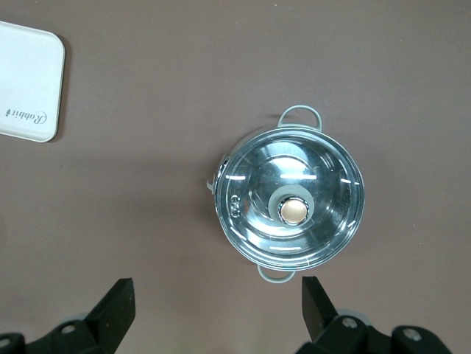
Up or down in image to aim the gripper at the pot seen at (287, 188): up
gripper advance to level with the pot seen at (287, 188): 27 cm
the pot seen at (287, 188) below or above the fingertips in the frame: above
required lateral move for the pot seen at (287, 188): right
